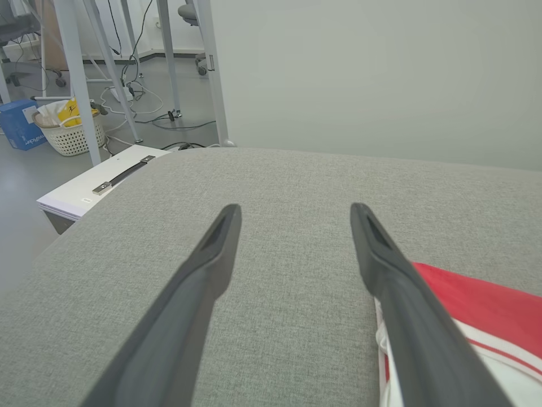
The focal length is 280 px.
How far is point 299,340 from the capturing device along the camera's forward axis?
20.7cm

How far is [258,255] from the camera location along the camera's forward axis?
270mm

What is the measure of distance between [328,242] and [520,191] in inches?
10.79

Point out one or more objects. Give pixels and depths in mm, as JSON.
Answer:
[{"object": "garment", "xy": [523, 333], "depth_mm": 171}]

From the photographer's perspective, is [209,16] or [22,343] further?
[209,16]

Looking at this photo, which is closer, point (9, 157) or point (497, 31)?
point (497, 31)

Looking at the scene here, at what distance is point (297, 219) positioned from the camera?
0.30m

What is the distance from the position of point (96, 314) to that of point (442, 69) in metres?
0.66

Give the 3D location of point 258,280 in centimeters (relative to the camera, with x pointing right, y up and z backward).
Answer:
(-1.1, -6.8, -24.8)

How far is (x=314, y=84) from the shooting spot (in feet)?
1.95

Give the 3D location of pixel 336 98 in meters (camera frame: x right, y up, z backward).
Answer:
(0.148, 0.236, -0.601)

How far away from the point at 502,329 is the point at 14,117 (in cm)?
181.8

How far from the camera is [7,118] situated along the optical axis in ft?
4.16

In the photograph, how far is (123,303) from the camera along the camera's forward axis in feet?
0.79

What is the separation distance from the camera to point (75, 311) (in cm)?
24.0

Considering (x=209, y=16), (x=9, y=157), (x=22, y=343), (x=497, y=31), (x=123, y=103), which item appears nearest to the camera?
(x=22, y=343)

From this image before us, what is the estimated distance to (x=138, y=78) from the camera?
7.644 ft

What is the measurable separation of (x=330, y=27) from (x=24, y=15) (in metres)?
2.47
